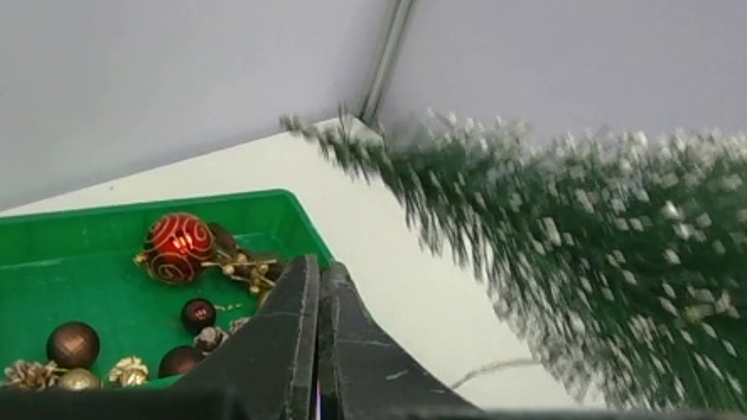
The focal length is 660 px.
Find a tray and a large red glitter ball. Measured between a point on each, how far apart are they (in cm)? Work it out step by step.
Tray: pixel (42, 272), depth ≈ 70.7 cm
Large red glitter ball: pixel (177, 242), depth ≈ 70.4 cm
Offset across the image ≈ 15.0 cm
Depth offset = 70.7 − 70.4 = 0.3 cm
Total distance = √(offset across the image² + depth offset²) = √(15.0² + 0.3²) = 15.0 cm
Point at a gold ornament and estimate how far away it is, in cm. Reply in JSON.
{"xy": [128, 370], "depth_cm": 61.7}
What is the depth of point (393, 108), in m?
1.139
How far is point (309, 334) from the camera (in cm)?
9.8
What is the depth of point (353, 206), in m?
0.938
